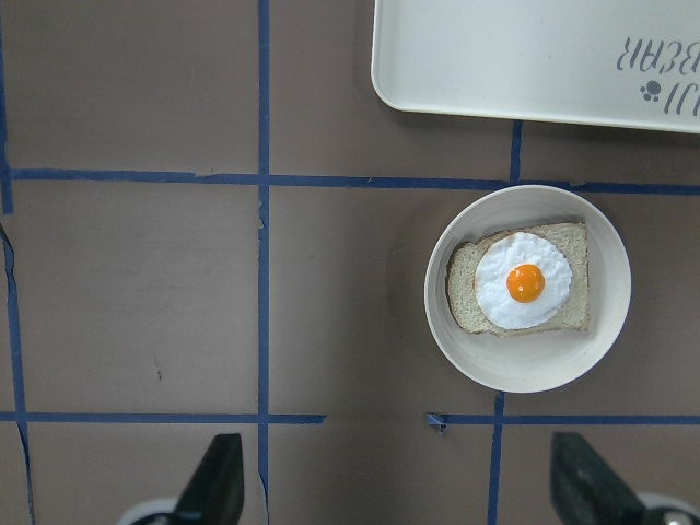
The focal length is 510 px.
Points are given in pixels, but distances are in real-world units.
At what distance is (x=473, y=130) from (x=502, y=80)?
5.3cm

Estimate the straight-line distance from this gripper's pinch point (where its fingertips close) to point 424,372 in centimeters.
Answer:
36.2

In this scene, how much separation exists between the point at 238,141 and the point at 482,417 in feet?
1.203

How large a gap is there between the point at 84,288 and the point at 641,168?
0.553 meters

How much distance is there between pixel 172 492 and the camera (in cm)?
51.9

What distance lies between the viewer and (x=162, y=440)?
51.2 cm

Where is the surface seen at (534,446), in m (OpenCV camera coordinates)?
(0.189, 0.190, 0.529)

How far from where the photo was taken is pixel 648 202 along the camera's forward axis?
0.500 meters

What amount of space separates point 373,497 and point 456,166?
0.348 metres

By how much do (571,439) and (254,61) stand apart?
431 millimetres

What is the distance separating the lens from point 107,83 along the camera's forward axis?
46.4cm

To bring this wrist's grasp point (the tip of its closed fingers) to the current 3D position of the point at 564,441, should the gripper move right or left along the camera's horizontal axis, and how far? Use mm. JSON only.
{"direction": "right", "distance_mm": 45}

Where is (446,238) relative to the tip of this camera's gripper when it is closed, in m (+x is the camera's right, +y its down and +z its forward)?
(0.075, -0.081, 0.313)

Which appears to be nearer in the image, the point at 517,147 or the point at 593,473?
the point at 593,473

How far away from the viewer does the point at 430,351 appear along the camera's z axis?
1.677ft

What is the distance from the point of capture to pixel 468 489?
20.96 inches

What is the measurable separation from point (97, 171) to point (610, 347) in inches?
21.00

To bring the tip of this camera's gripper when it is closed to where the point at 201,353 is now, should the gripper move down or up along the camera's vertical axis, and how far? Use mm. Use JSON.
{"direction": "down", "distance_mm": 31}

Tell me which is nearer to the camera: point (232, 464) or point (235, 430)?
point (232, 464)

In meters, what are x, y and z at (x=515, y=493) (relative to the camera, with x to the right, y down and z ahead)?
(0.172, 0.242, 0.535)

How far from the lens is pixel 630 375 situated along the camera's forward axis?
52.4cm

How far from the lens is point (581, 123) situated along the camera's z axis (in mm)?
477

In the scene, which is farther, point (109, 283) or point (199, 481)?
point (109, 283)

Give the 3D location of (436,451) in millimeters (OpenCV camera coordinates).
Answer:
(87, 193, 525)

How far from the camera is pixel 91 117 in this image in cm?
46.8
